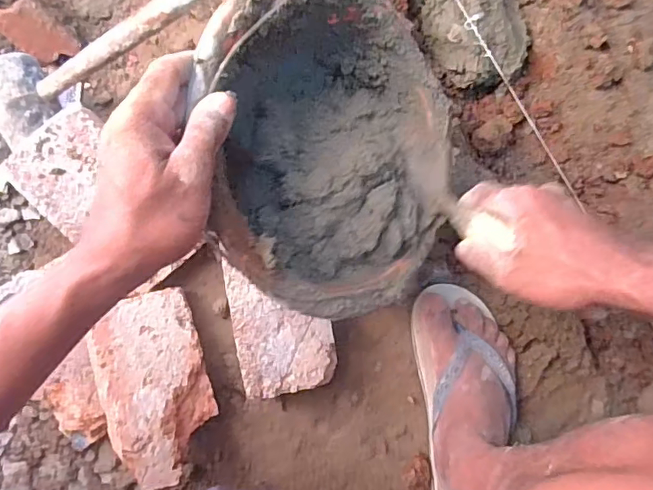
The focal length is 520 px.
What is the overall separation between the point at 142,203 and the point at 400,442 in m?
0.461

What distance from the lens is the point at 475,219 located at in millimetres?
404

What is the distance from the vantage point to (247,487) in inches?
24.06

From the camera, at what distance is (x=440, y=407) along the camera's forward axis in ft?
1.842

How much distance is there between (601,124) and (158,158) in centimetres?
58.8

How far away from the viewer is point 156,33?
1.615 feet

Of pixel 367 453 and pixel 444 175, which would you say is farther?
pixel 367 453

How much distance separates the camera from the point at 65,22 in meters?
0.585

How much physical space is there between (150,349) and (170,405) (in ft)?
0.194

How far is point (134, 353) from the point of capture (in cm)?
52.3

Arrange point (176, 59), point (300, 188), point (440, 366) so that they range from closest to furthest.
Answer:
point (176, 59) → point (300, 188) → point (440, 366)

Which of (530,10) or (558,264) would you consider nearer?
(558,264)

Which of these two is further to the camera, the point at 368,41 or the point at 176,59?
the point at 368,41

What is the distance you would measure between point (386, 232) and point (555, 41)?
1.335 feet

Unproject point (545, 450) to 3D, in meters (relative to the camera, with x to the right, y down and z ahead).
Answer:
(0.162, 0.152, 0.397)

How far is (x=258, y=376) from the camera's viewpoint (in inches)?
21.66

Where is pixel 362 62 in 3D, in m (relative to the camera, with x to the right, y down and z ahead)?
(0.031, -0.161, 0.452)

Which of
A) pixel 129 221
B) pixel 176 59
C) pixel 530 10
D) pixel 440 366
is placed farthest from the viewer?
pixel 530 10

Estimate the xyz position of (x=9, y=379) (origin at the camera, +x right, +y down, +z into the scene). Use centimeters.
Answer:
(-15.6, 6.6, 25.8)

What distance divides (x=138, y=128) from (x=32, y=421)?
0.474 m

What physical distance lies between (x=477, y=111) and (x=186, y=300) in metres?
0.450

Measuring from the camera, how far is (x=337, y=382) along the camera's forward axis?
609mm

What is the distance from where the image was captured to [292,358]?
550 mm
